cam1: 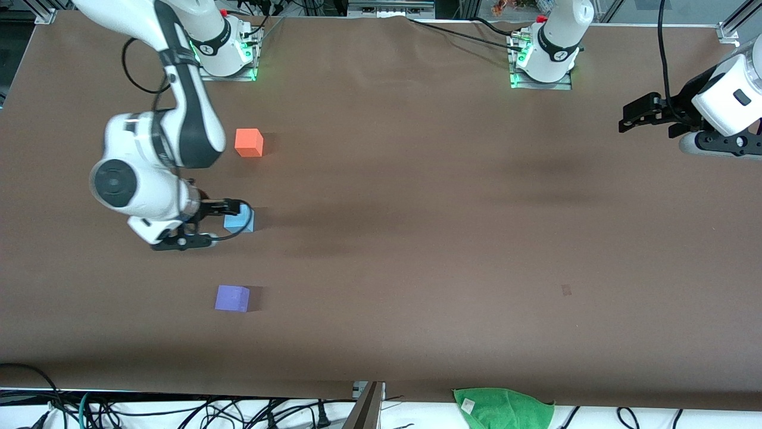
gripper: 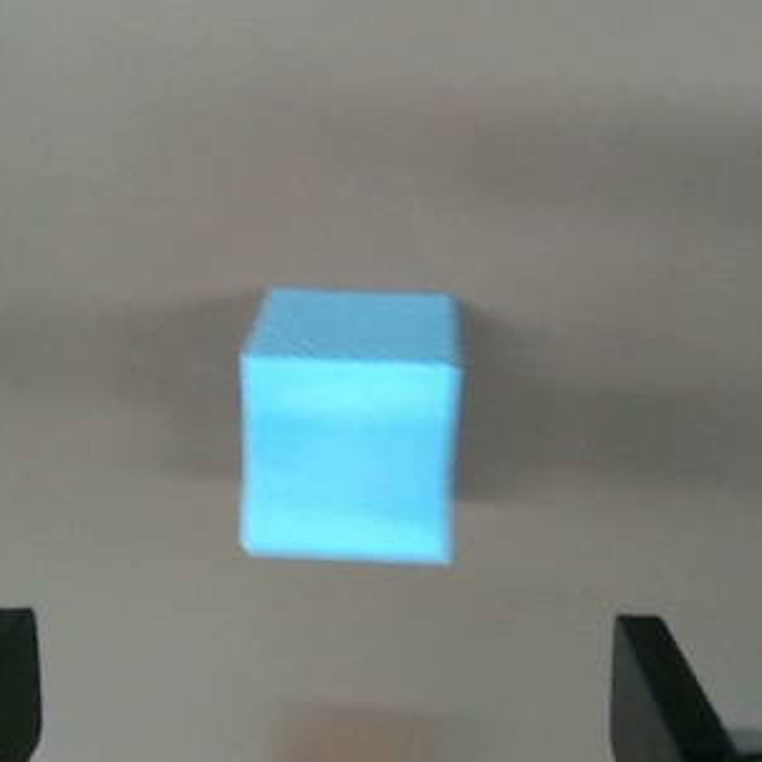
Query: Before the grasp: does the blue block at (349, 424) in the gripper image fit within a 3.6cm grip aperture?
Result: no
